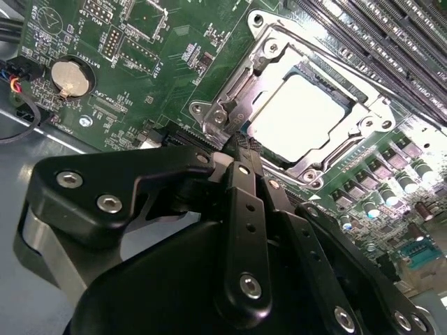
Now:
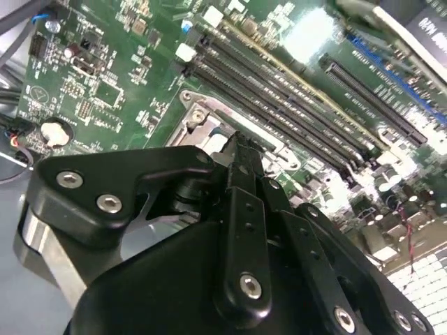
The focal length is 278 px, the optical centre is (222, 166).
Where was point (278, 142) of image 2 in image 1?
[371, 91]
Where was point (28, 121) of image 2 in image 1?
[35, 61]
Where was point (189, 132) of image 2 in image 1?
[256, 74]
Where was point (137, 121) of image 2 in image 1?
[184, 60]
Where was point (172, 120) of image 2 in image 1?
[233, 57]
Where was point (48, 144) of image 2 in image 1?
[61, 94]
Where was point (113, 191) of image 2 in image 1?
on the gripper
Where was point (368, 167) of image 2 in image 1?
out of view
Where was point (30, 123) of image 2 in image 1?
[37, 65]
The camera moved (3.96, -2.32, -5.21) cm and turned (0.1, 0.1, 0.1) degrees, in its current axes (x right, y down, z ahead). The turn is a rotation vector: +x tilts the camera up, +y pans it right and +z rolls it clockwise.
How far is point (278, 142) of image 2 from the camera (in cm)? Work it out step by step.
Match in image 1: (371, 91)
Lens distortion: small
Without the rotation = (371, 91) rotated by (-0.1, -0.1, -0.1) degrees = (370, 91)
Shift in x = 370 - 278 = 92 px
Pixels from centre = 370 - 222 = 148 px
Depth = (focal length · move right - pixels from centre · move ahead) / shift = (278 · 3.96 - 148 · (-5.21)) / 92 = (1100.88 - (-771.08)) / 92 = 1871.96 / 92 = 20.3 cm
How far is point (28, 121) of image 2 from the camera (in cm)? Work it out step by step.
Match in image 1: (35, 61)
Lens distortion: small
Without the rotation = (35, 61) rotated by (-0.1, -0.1, -0.1) degrees = (34, 62)
Shift in y = 62 - 121 = -59 px
Pixels from centre = 62 - 166 = -104 px
Depth = (focal length · move down - pixels from centre · move ahead) / shift = (278 · (-2.32) - (-104) · (-5.21)) / (-59) = (-644.96 - 541.84) / (-59) = -1186.8 / (-59) = 20.1 cm
